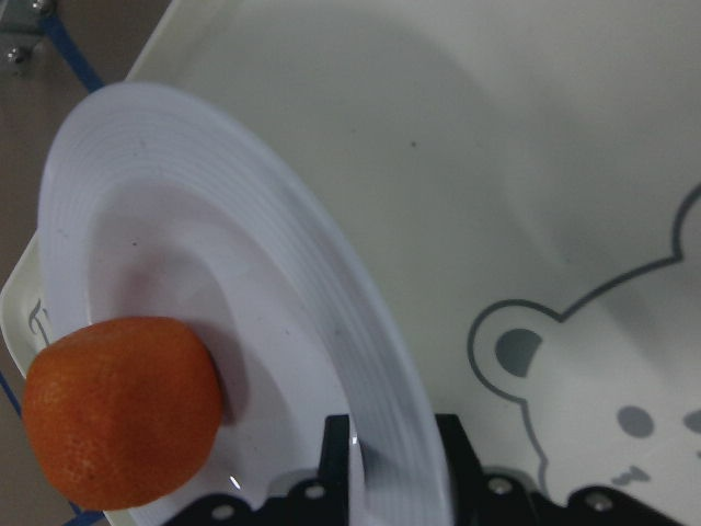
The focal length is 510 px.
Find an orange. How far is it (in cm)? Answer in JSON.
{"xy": [123, 404], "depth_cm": 18.1}
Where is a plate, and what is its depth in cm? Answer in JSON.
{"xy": [173, 216], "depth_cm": 19.0}
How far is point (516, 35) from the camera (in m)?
0.143
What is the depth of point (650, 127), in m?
0.133
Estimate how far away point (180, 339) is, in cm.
21.1
